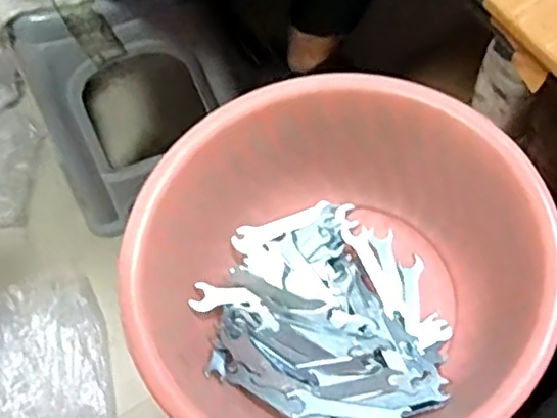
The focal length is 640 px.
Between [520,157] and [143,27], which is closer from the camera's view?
[520,157]

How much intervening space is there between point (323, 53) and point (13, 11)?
492 mm

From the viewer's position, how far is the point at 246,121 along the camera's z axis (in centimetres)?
62.6

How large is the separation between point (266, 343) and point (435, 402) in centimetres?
16.9

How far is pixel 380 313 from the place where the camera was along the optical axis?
0.625 meters

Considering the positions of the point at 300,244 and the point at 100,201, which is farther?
the point at 100,201

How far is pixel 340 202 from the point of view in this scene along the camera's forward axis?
70.8 centimetres

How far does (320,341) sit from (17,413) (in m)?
0.784

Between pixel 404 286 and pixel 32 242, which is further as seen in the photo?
pixel 32 242

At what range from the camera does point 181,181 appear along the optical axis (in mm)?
612

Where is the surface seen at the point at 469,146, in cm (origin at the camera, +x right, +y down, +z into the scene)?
(18.2, -5.8, 59.6)

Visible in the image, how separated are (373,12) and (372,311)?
0.849 m

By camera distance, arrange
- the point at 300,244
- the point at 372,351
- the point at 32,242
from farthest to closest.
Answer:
the point at 32,242
the point at 300,244
the point at 372,351

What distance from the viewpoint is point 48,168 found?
1348 mm

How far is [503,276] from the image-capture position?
22.05 inches

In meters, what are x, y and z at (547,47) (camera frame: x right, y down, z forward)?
(0.230, -0.137, 0.540)

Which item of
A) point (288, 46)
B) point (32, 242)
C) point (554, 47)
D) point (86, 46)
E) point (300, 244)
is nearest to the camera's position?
point (554, 47)

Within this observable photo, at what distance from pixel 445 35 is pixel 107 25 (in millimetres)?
635

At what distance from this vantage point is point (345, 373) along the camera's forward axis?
0.582 m

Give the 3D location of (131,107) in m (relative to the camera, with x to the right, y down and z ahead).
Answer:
(-0.319, -0.218, 1.488)

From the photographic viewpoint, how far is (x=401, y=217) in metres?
0.691

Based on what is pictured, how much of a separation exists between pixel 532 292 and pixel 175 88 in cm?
115.2

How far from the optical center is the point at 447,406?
1.807 ft
